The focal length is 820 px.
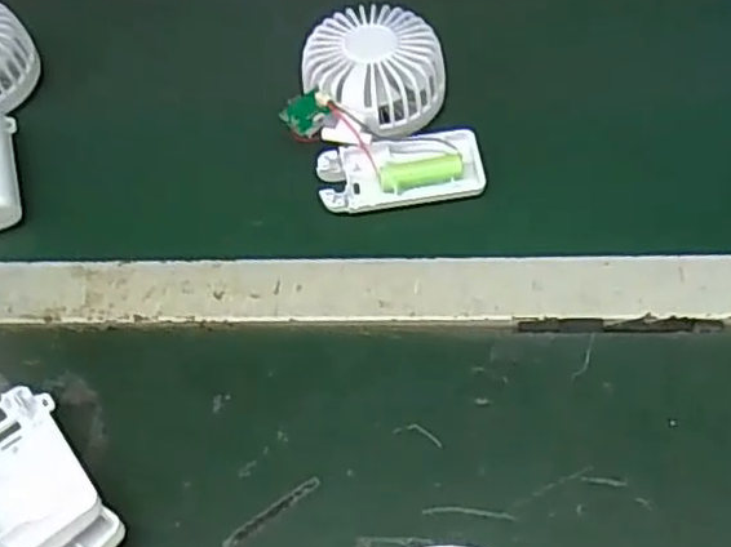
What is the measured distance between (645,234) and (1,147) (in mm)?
409

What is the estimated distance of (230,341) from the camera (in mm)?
433

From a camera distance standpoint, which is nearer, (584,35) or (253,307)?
(253,307)

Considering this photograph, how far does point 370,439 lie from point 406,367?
4.3cm

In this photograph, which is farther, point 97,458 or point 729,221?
point 729,221

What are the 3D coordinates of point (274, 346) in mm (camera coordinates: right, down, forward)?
(-47, 38, 430)

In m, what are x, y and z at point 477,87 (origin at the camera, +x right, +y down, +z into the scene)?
(0.101, -0.167, 0.735)

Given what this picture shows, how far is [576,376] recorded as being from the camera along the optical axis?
404 millimetres

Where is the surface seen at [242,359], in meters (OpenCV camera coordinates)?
(-0.064, 0.045, 0.427)

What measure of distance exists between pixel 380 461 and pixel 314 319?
88 mm

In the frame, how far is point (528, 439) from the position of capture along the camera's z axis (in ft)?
1.268

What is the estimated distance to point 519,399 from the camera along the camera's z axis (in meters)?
0.401

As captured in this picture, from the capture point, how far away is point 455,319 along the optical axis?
0.425 meters

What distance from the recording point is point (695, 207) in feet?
1.710

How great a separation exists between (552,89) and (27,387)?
514 millimetres

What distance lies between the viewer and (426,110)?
50.4cm

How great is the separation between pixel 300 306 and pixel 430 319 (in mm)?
70

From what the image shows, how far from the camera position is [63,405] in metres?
0.414

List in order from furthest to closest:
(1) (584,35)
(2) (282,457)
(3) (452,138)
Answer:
(1) (584,35)
(3) (452,138)
(2) (282,457)

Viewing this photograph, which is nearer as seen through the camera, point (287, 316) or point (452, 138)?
point (287, 316)

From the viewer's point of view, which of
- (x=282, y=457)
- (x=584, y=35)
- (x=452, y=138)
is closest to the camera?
(x=282, y=457)

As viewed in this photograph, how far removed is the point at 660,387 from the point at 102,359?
0.941 feet

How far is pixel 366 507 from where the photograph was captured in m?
0.373
